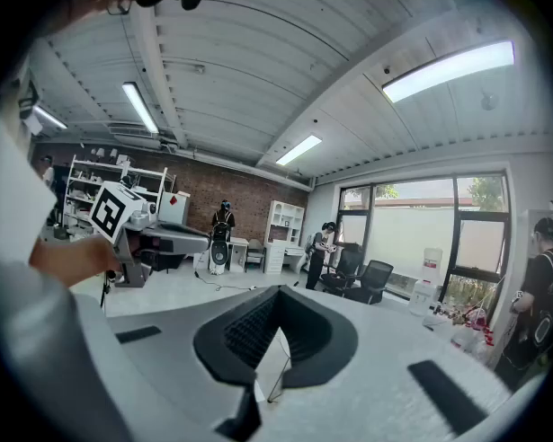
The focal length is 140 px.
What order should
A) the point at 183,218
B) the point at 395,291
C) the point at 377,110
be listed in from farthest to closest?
the point at 183,218, the point at 395,291, the point at 377,110

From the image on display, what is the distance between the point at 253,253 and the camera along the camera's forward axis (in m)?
3.47

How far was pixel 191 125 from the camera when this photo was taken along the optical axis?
2.12 m

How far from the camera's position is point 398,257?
1948 mm

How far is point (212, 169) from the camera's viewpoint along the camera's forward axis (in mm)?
3264

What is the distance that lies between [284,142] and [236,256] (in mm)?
2876

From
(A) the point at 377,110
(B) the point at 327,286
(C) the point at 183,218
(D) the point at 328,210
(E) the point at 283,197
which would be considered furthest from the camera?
(E) the point at 283,197

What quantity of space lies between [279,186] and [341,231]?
220.1 centimetres

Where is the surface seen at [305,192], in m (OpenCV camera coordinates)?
(0.951, -0.941, 4.375)

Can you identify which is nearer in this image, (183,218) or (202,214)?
(183,218)

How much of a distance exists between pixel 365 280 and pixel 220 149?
427.2 centimetres

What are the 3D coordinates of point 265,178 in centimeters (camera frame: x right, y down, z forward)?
(-31.7, -124.5, 383.9)

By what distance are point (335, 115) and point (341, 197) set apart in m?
2.37

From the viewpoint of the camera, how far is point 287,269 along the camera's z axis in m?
3.85

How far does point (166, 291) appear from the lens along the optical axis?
1.62m

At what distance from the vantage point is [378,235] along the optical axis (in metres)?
2.43

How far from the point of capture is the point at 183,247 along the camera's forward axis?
0.566 ft

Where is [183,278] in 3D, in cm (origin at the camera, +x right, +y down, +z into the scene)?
(-175.4, 107.7, 217.7)

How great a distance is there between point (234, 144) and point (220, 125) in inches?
17.76

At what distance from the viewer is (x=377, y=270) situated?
73.54 inches

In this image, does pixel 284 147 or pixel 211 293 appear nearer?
pixel 211 293

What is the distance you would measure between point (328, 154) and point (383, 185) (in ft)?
4.58

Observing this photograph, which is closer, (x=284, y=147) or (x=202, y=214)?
(x=284, y=147)
